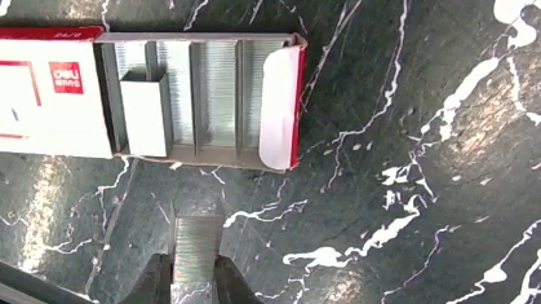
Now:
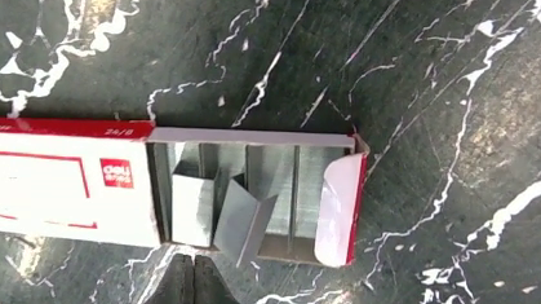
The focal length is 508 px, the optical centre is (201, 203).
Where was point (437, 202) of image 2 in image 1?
[388, 93]
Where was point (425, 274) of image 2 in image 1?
[384, 175]
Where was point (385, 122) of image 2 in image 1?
[329, 11]
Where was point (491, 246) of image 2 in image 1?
[444, 137]
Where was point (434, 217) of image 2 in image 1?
[387, 111]
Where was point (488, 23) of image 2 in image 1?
out of view
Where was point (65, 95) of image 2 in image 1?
[22, 12]
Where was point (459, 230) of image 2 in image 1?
[412, 123]
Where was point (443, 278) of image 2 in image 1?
[402, 177]
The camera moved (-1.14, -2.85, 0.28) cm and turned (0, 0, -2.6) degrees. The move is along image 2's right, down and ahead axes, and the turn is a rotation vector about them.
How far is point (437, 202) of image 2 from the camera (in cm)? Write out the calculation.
In image 1: (388, 93)
Lens distortion: small
With the camera's turn undone = (388, 93) rotated by (0, 0, 2.6) degrees = (393, 102)
Disparity in y = 102 - 202 = -100 px
Pixels from centre = 102 - 203 = -101 px
Depth = (focal length * move down - pixels from centre * move ahead) / disparity = (508 * (-2.85) - (-101) * 0.28) / (-100) = (-1447.8 - (-28.28)) / (-100) = -1419.52 / (-100) = 14.2 cm
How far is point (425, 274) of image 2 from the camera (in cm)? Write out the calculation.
In image 1: (384, 175)
Lens distortion: small
With the camera's turn undone = (384, 175) rotated by (0, 0, 2.6) degrees = (385, 183)
Disparity in y = 183 - 274 = -91 px
Pixels from centre = 183 - 203 = -20 px
Depth = (focal length * move down - pixels from centre * move ahead) / disparity = (508 * (-2.85) - (-20) * 0.28) / (-91) = (-1447.8 - (-5.6)) / (-91) = -1442.2 / (-91) = 15.8 cm
